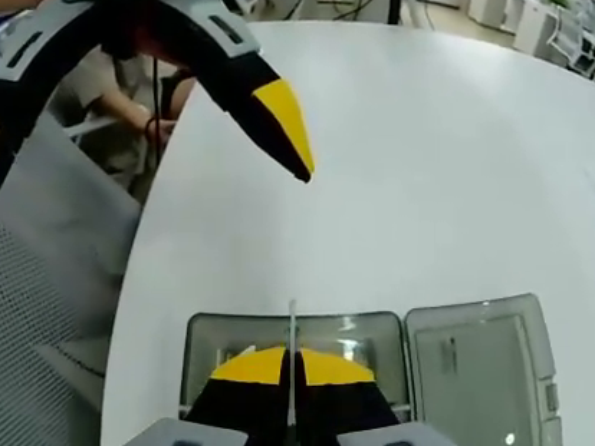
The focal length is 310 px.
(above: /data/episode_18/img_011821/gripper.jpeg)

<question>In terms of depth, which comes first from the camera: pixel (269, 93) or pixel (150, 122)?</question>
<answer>pixel (269, 93)</answer>
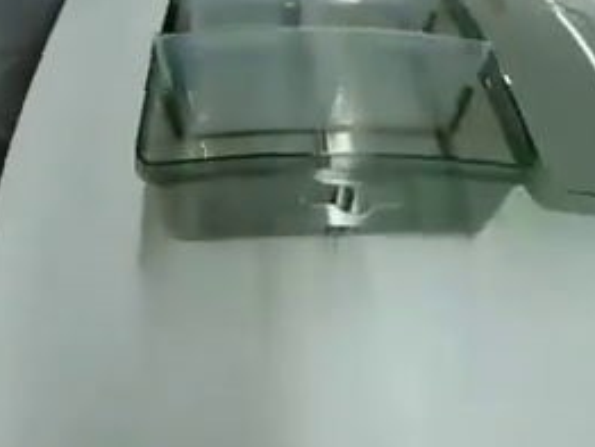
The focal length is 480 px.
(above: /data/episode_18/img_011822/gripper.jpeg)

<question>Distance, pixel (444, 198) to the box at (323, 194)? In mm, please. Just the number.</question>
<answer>37</answer>
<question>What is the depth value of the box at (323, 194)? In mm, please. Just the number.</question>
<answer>139</answer>
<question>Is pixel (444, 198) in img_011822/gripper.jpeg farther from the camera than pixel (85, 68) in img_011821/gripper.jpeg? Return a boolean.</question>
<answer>False</answer>
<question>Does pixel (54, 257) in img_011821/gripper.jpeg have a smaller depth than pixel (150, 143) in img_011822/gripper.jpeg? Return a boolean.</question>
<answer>False</answer>
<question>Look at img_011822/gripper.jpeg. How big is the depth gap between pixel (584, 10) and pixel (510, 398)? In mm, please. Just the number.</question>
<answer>87</answer>
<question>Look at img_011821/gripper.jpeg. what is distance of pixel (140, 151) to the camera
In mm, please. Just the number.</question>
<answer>758</answer>
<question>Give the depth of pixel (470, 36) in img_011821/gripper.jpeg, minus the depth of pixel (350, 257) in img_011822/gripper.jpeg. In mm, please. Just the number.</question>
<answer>2459</answer>
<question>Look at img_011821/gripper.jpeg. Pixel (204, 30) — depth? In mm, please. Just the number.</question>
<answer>125</answer>
